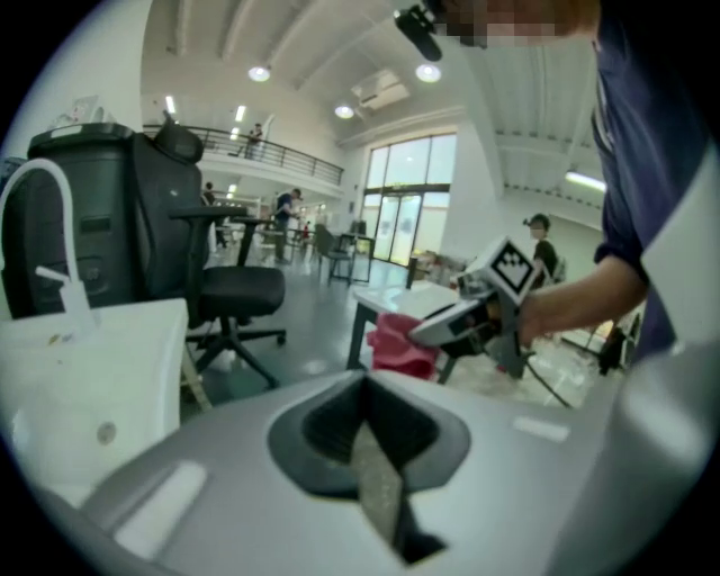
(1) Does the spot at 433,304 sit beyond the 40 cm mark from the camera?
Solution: yes
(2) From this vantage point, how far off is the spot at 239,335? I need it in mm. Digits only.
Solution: 726
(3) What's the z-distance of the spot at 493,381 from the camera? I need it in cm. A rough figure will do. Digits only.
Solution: 125
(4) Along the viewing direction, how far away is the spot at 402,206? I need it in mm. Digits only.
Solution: 4887
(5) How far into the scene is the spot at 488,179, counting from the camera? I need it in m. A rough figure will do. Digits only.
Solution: 2.91
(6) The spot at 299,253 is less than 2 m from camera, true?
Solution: no
